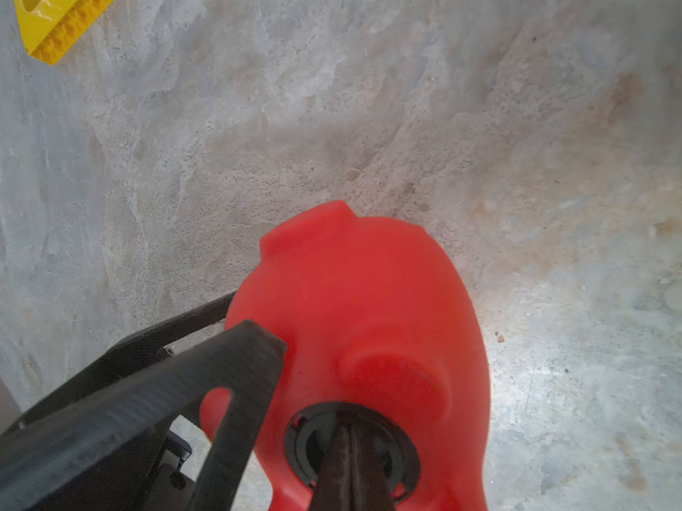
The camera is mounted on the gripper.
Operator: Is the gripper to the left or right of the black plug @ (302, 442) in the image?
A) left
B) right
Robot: B
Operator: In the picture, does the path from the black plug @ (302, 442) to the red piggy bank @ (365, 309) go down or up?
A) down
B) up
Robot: B
